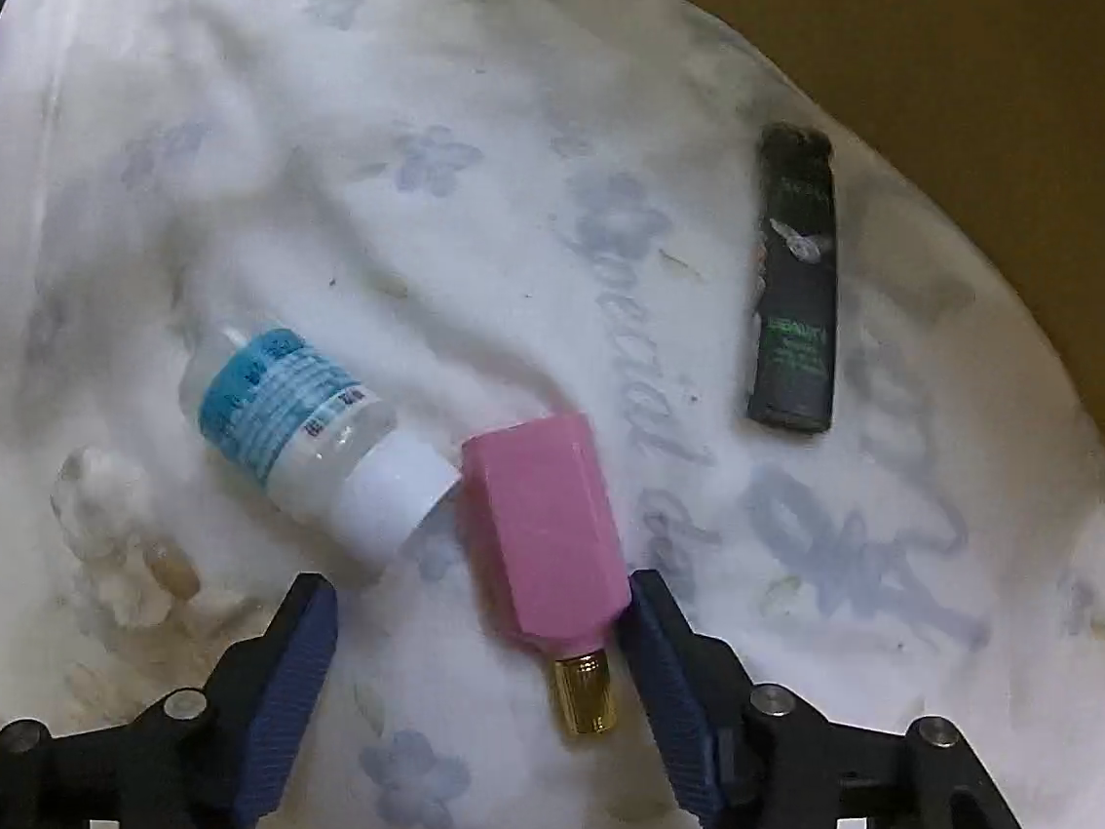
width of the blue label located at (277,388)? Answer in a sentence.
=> I'd estimate 27 mm.
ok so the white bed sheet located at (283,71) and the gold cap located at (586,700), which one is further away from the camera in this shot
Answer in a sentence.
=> The white bed sheet, it's more distant.
